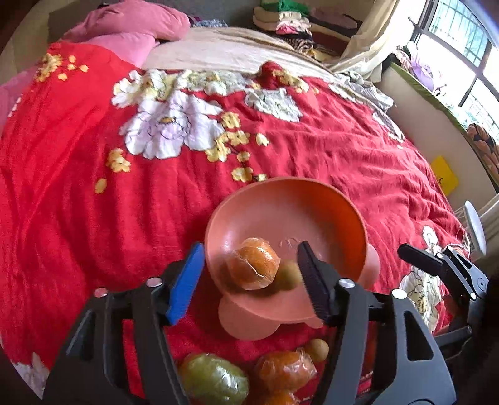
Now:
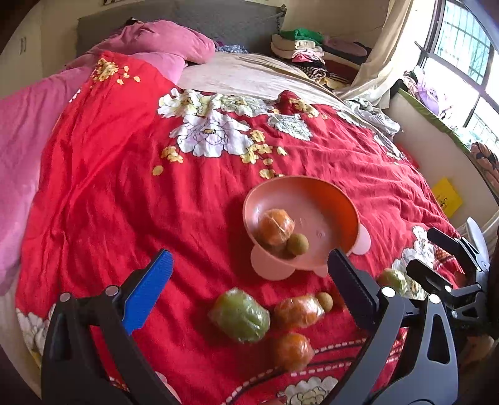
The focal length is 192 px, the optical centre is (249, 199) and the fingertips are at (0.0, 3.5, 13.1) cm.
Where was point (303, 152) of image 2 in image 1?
[291, 138]
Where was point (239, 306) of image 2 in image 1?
[207, 380]
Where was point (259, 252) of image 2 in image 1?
[230, 306]
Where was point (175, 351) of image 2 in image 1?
out of view
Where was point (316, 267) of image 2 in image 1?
[309, 318]
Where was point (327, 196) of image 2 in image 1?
[324, 202]
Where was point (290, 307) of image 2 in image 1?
[273, 376]
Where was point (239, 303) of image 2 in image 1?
[206, 377]
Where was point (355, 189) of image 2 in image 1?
[358, 187]
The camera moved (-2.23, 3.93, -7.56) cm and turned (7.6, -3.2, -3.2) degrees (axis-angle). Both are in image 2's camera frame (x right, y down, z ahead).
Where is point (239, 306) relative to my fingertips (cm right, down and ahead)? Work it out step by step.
Same point in image 1: (207, 380)
Lens distortion: too large to triangulate
Depth by eye ≈ 14.4 cm
Right of the camera ≈ -0.8 cm
Down from the camera ≈ 9.0 cm
Offset = (right, down, depth) - fingertips = (-0.8, 9.0, 14.4) - (0.0, 3.5, 13.1) = (-0.8, 5.5, 1.3) cm
Would closing now pinch that exact spot? no
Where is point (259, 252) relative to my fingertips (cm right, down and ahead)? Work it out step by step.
Same point in image 1: (230, 306)
Lens distortion: too large to triangulate
Depth by eye ≈ 19.1 cm
Right of the camera = (x - centre x) · depth / focal length = (259 - 249) · 19.1 / 192 = 1.0 cm
Down from the camera = (y - centre y) · depth / focal length = (252 - 199) · 19.1 / 192 = 5.3 cm
Offset = (right, down, depth) - fingertips = (1.0, 5.3, 19.1) - (0.0, 3.5, 13.1) = (1.0, 1.8, 6.0) cm
Would closing now pinch that exact spot? no
